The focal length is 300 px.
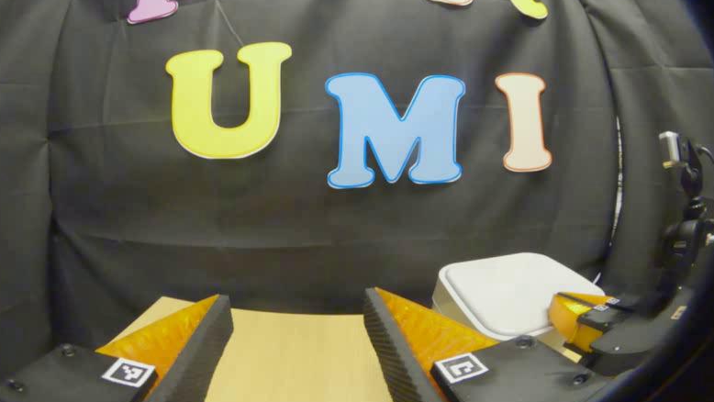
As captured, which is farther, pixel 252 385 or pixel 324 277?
pixel 324 277

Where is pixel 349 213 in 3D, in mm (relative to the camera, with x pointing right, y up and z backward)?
(-21, -39, -817)

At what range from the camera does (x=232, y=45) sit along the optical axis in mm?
685

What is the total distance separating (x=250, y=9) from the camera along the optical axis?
0.67 m

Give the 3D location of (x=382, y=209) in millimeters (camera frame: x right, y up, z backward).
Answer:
(72, -29, -833)

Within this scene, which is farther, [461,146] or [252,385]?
[461,146]

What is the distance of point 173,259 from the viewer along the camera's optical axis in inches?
29.32

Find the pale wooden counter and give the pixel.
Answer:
(295,397)

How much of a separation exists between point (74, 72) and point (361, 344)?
1342 millimetres

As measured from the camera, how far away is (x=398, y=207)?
84.0cm

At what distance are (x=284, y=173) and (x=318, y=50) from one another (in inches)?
16.60

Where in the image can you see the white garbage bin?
(506, 292)

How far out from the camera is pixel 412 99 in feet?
2.62

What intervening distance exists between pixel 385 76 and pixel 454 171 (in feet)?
1.23

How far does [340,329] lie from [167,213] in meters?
0.61

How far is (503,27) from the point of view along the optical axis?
2.724 ft

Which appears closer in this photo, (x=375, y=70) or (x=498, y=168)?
(x=375, y=70)

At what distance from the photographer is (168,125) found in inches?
26.99

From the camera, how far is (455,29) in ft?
2.63
